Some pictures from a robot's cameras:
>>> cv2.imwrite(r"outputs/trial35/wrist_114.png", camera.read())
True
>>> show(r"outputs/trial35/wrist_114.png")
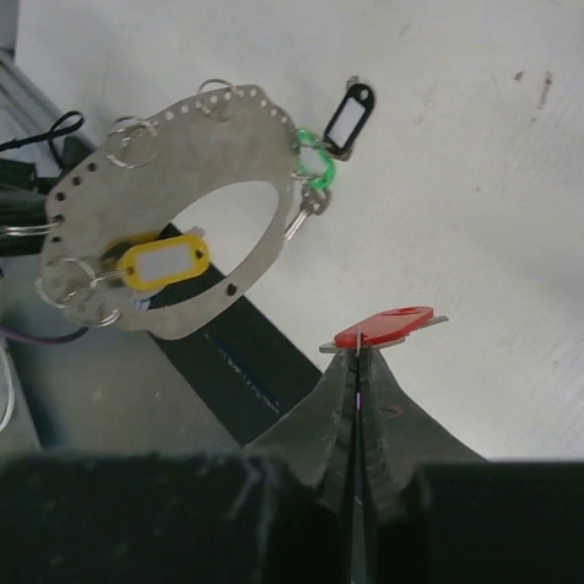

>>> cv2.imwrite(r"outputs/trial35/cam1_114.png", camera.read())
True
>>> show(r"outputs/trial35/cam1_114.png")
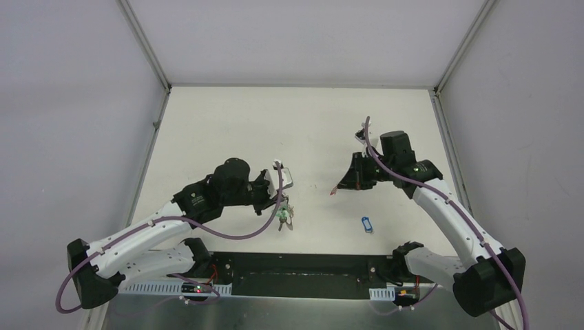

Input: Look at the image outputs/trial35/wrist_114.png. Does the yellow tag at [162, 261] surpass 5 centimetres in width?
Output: no
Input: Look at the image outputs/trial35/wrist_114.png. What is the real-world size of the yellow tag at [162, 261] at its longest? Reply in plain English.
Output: The length of the yellow tag at [162, 261] is about 4.4 centimetres.
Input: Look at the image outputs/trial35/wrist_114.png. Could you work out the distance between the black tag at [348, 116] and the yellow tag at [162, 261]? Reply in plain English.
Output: In the real scene, the black tag at [348, 116] and the yellow tag at [162, 261] are separated by 15.5 centimetres, point to point.
